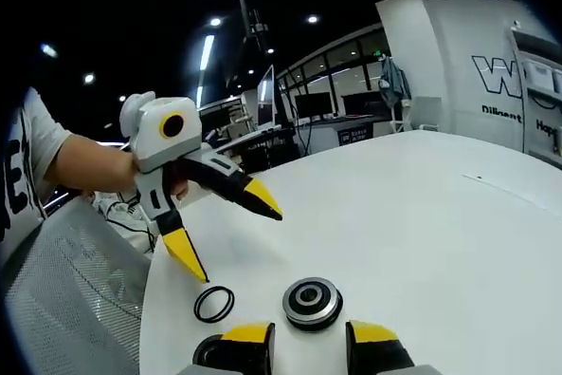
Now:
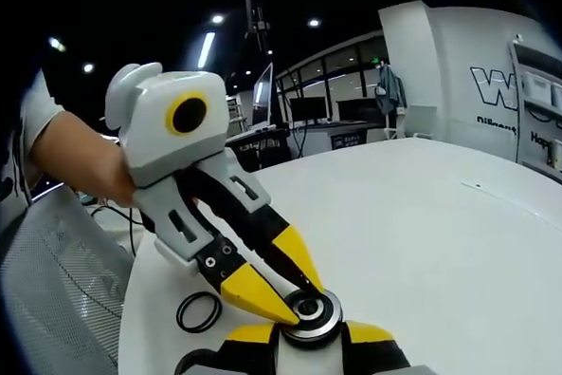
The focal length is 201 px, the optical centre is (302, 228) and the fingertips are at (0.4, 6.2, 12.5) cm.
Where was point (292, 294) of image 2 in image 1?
[295, 285]
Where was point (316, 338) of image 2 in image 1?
[316, 320]
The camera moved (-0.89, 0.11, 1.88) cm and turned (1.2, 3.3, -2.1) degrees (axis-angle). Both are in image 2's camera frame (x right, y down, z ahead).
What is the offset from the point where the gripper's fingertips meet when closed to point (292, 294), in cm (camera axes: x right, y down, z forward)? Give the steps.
Match in image 1: (295, 285)
Lens distortion: small
With the camera's turn undone = (295, 285) rotated by (-1.2, -3.3, 2.1) degrees = (281, 289)
Disparity in x = 281 − 292 = -11 px
Pixels from centre = 281 − 302 = -21 px
Depth = (focal length × move right − pixels from centre × move ahead) ÷ disparity = (201 × (-0.89) − (-21) × 1.88) ÷ (-11) = (-178.89 − (-39.48)) ÷ (-11) = -139.41 ÷ (-11) = 12.7 cm
Right of the camera ≈ -0.6 cm
Down from the camera ≈ 4.4 cm
Offset = (right, down, depth) − fingertips = (-0.6, 4.4, 12.7) − (0.4, 6.2, 12.5) = (-1.0, -1.8, 0.2) cm
Between the fingers? no
